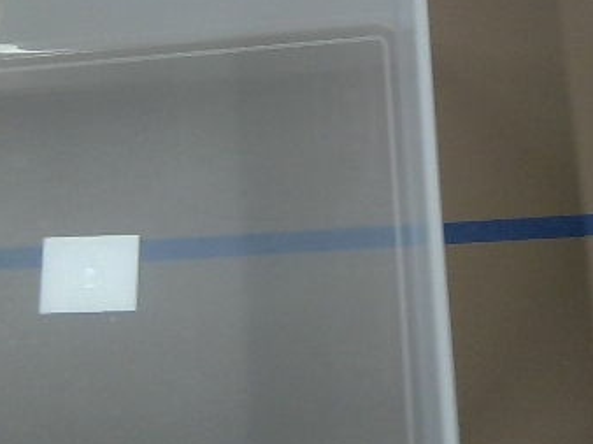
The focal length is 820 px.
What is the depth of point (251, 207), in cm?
38.7
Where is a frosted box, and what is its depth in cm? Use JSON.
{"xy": [135, 278], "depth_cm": 38.2}
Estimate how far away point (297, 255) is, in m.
0.382
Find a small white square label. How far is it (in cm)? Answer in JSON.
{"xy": [90, 272], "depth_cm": 38.4}
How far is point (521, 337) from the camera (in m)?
0.373
